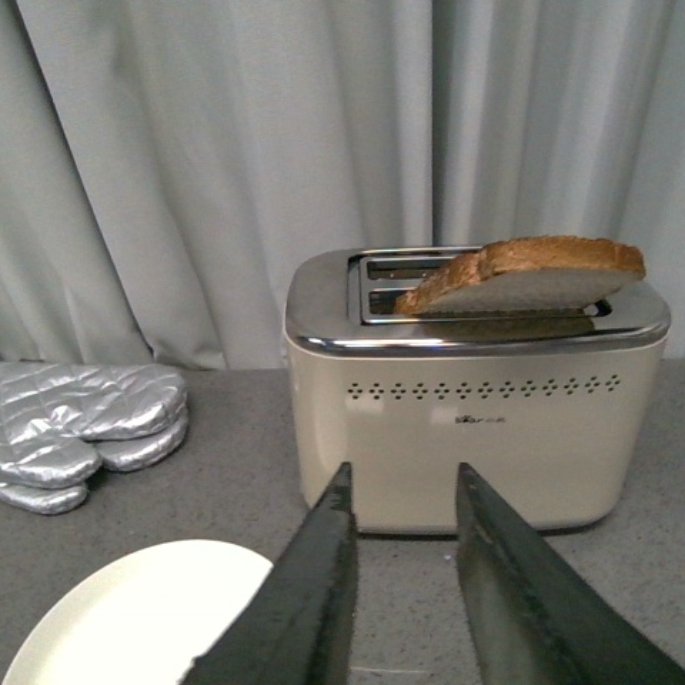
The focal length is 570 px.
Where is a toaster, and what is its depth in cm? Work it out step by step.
Location: (533, 398)
Edge pixels: (293, 394), (652, 385)
Apparent span = sqrt((652 - 293)^2 + (394 - 385)^2) = 359 px
Physical span: about 23.4 cm
Distance = focal length * physical span / apparent span = 570 * 23.4 / 359 = 37.2 cm
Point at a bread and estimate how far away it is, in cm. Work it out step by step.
Location: (551, 271)
Edge pixels: (429, 277), (644, 269)
Apparent span = sqrt((644 - 429)^2 + (277 - 269)^2) = 215 px
Physical span: about 10.9 cm
Distance = focal length * physical span / apparent span = 570 * 10.9 / 215 = 28.9 cm
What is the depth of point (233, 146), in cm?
53.8
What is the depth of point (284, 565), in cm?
7.3
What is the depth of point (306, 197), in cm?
53.4
